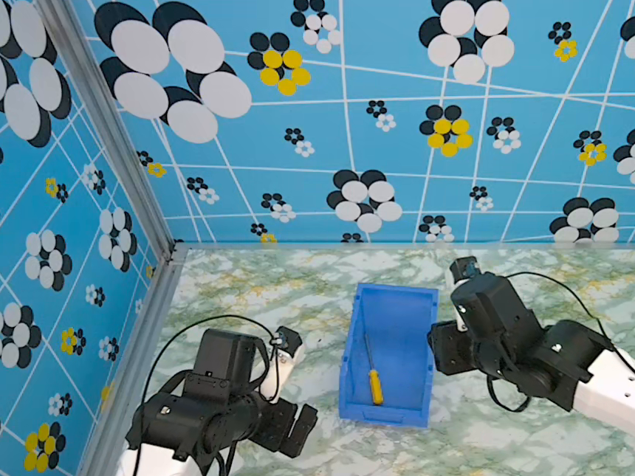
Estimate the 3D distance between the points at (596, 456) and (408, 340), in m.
0.39
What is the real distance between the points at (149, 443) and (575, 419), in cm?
71.9
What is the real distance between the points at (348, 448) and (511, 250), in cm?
57.9
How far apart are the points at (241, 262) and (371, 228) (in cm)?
30.0
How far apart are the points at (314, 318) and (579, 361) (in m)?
0.66
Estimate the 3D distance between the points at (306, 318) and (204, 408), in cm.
57.8
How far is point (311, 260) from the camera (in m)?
1.21
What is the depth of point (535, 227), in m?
1.24
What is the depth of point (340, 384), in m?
0.89
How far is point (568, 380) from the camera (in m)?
0.53
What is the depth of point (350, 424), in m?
0.96
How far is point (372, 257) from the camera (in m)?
1.21
